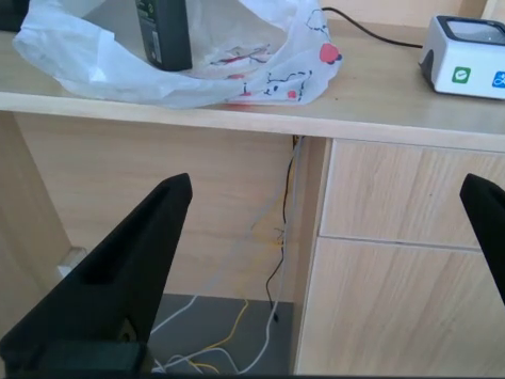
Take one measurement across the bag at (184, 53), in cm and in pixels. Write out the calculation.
Physical size ≈ 28.3 cm
Edges: (20, 53), (339, 53)
Size in the image = 339 − 20 = 319 px
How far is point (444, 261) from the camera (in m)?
0.443
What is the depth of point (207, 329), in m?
1.156
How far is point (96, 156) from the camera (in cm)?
92.4
